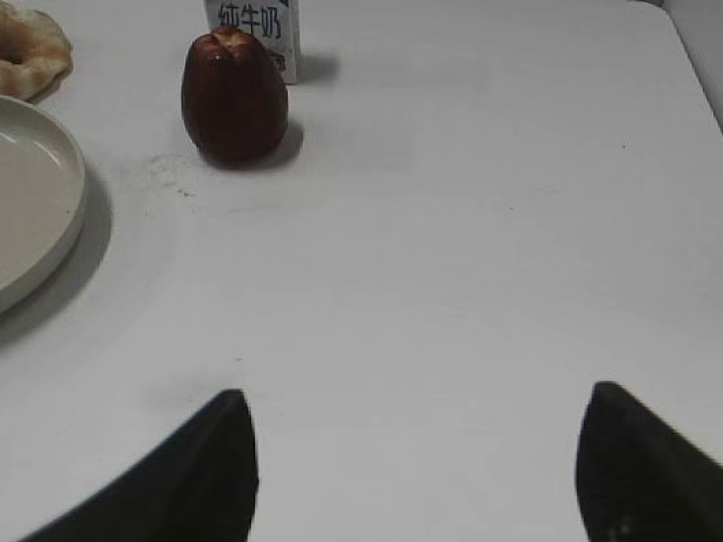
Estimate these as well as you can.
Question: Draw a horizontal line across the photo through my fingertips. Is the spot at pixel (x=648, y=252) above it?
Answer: Yes.

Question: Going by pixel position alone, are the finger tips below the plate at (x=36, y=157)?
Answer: Yes.

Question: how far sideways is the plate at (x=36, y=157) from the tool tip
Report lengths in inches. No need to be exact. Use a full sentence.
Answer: Lining my fingers up with the plate at (x=36, y=157) takes a sideways move of 10 in left.

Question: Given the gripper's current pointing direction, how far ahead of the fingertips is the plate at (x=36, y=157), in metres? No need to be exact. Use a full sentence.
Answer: Counting only the direction the gripper points, the plate at (x=36, y=157) is ahead of the jaw tips by 0.36 m.

